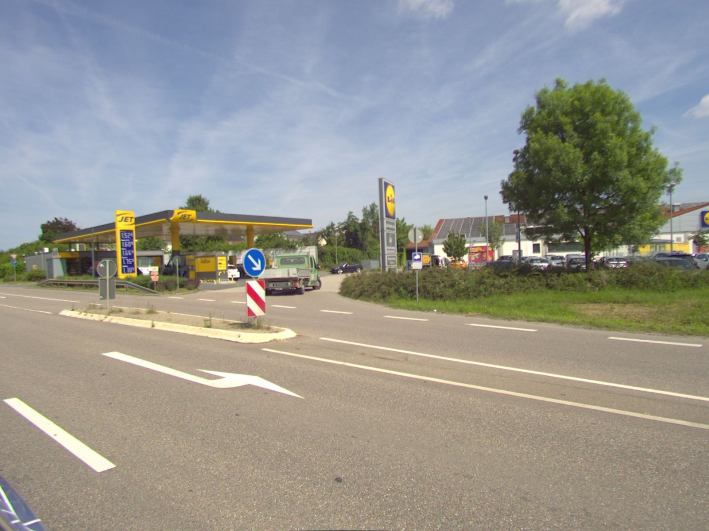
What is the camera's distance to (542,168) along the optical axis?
16.0m

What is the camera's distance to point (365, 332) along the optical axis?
1022cm

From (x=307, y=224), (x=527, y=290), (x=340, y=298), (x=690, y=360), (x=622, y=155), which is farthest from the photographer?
(x=307, y=224)

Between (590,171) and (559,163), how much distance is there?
3.40 ft

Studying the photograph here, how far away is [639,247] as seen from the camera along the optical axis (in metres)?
16.5

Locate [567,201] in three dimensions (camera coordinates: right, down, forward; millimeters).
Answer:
(7722, -2260, 16183)

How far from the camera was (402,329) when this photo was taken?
10.8 meters

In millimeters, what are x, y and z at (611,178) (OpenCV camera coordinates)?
(8444, -2777, 14676)

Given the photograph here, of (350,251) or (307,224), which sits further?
(350,251)

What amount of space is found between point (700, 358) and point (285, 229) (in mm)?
41236

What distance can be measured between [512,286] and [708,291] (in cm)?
575

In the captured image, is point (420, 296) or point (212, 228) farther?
point (212, 228)

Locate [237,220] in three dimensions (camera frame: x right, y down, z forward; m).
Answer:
(-10.79, -4.02, 40.39)

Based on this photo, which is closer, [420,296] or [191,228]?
[420,296]

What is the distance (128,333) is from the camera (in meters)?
10.5

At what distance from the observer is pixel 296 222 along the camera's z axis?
151 feet

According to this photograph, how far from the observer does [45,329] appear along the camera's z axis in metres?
11.5

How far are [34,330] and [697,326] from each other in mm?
16809

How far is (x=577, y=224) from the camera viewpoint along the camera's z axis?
15.8 meters

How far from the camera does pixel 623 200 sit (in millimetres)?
14946

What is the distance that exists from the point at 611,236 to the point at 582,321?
6616 millimetres

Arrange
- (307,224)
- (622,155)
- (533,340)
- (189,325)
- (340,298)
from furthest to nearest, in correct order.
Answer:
(307,224)
(340,298)
(622,155)
(189,325)
(533,340)

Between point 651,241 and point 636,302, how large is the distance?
430cm
